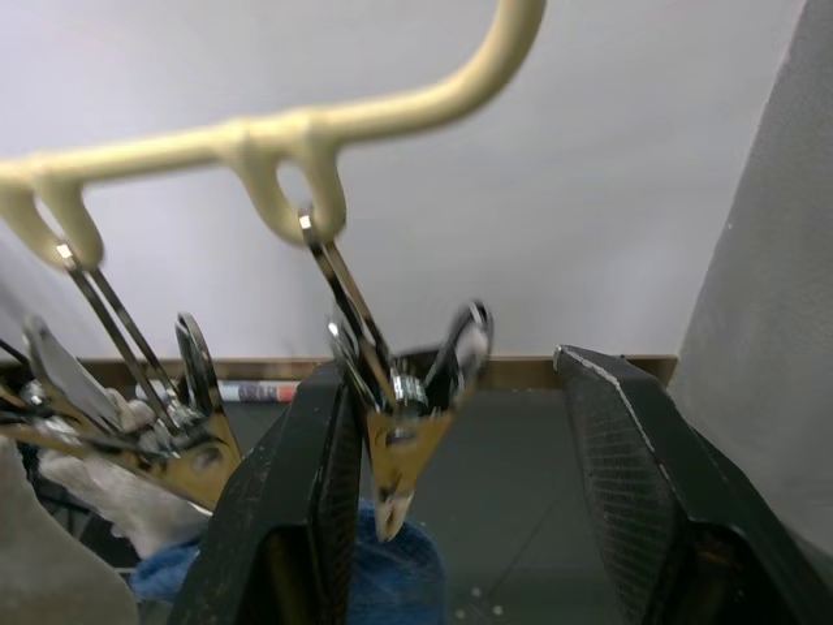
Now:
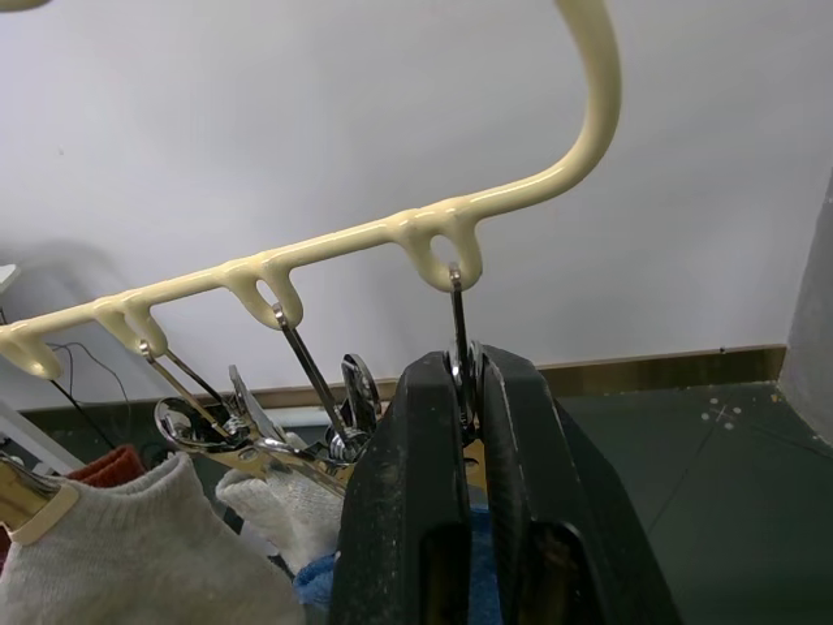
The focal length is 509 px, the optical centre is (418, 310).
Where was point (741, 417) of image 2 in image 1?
hidden
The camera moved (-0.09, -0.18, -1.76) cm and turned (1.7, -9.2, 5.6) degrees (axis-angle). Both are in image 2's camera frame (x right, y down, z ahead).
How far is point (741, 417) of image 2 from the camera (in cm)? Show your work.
In image 1: hidden, so can't triangulate
Estimated depth ≈ 88.1 cm
